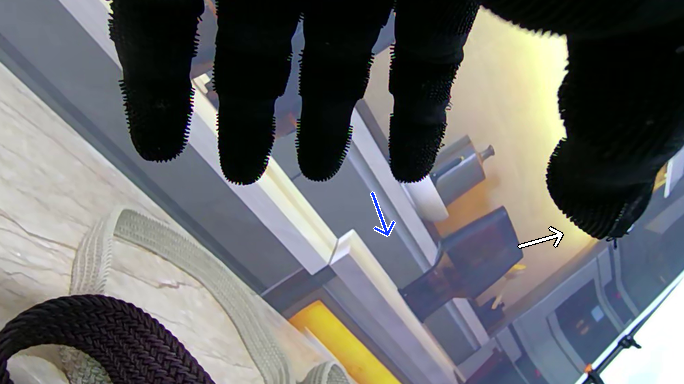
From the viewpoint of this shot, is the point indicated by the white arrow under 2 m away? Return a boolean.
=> true
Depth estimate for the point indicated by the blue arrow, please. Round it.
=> 0.63 m
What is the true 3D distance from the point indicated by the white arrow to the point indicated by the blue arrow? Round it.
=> 0.42 m
